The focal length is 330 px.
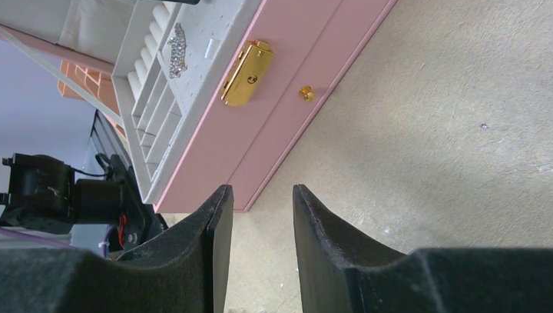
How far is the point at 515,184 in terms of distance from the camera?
0.458ft

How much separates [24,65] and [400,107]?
26.21 inches

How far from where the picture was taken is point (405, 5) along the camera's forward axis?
186 millimetres

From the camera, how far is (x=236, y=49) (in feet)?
0.545

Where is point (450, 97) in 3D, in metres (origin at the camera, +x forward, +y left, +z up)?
(0.163, -0.084, 0.029)

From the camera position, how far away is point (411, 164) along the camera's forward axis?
174 mm

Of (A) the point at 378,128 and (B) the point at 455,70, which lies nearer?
(B) the point at 455,70

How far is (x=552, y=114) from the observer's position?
13.3 centimetres

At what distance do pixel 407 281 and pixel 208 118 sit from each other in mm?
160

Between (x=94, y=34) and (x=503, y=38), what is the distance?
318 mm

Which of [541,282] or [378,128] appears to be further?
[378,128]

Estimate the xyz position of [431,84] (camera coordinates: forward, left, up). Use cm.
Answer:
(17.1, -7.8, 3.7)

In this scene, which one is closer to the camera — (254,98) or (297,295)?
(254,98)

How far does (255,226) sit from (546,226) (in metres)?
0.182

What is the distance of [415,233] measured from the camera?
169 millimetres

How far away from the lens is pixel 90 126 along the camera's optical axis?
0.687 metres

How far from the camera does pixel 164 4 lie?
27.8 cm
